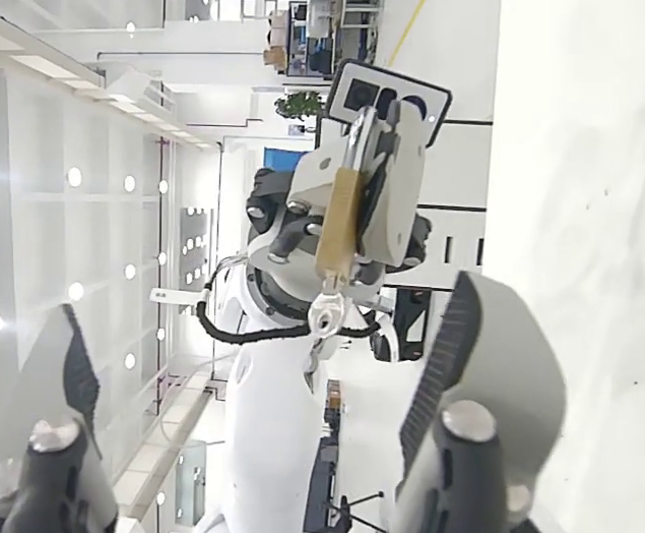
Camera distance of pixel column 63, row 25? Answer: 4.49 metres
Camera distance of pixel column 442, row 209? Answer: 2.40 metres
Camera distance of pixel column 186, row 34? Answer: 5.32 metres
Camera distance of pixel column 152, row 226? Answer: 6.51 metres
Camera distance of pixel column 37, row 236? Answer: 4.33 metres
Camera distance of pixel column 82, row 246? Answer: 5.13 metres
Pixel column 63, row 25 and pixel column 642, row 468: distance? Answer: 5.58 metres
